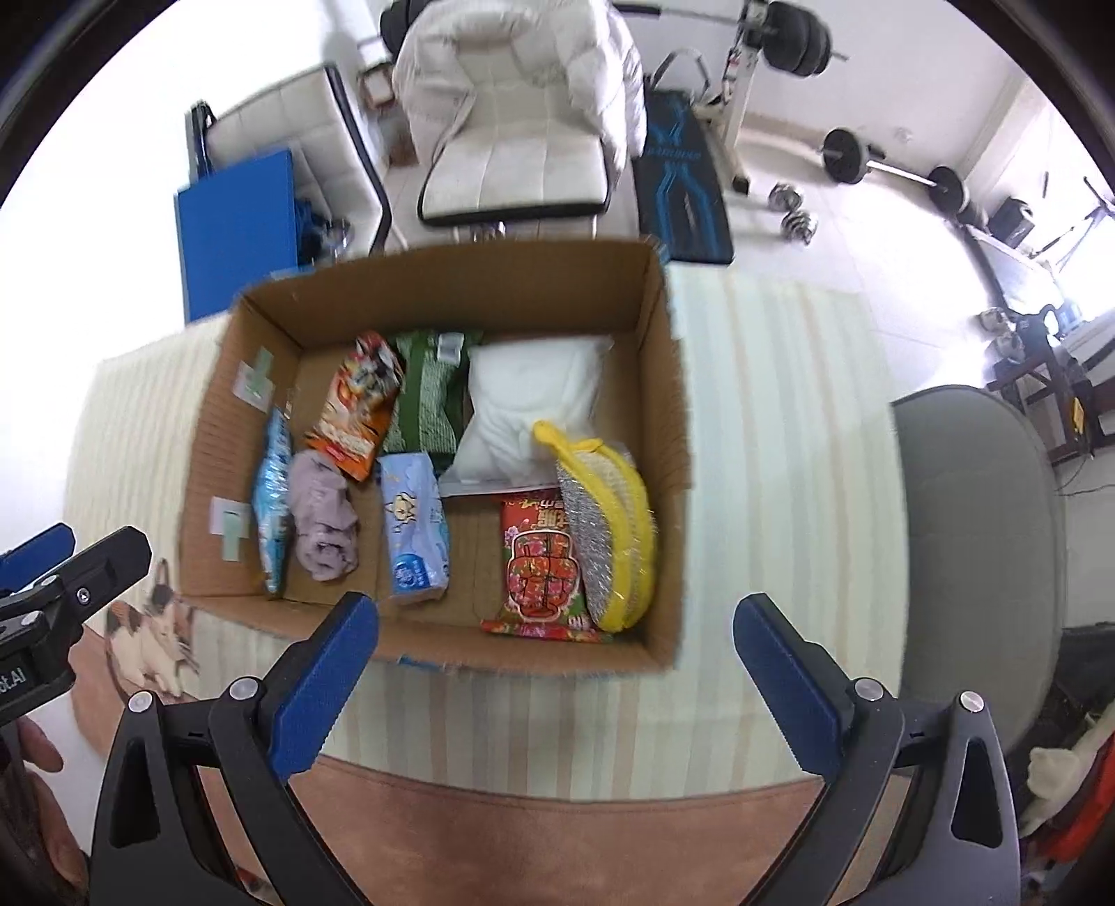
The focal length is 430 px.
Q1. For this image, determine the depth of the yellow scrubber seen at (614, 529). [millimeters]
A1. approximately 257 millimeters

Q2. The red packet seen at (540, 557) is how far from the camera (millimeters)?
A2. approximately 295 millimeters

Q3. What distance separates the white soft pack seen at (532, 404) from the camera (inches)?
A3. approximately 11.7 inches

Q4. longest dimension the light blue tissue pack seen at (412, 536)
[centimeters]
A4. approximately 10.5 centimeters

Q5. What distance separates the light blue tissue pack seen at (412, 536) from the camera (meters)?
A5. approximately 0.284 meters

